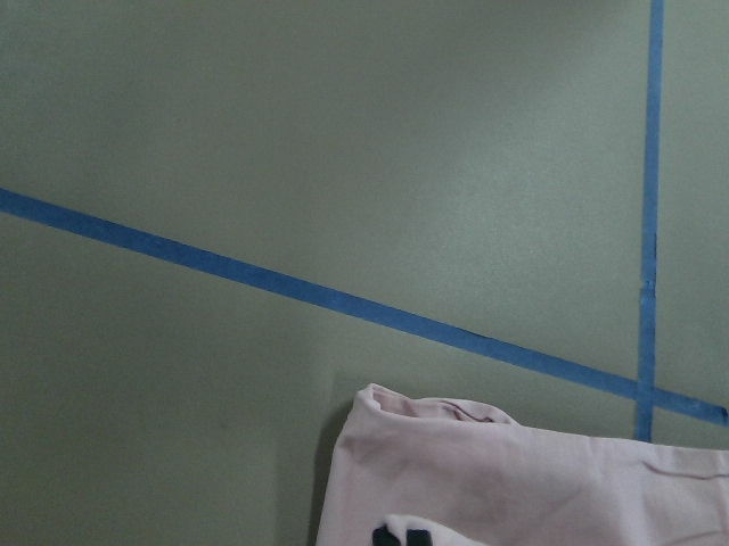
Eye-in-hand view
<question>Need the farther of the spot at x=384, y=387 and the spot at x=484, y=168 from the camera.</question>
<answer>spot at x=484, y=168</answer>
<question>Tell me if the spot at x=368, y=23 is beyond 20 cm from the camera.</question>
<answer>Yes.</answer>
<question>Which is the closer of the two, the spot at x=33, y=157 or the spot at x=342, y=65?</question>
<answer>spot at x=33, y=157</answer>
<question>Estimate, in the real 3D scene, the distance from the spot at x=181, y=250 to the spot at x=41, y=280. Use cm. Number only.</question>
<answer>5.8</answer>
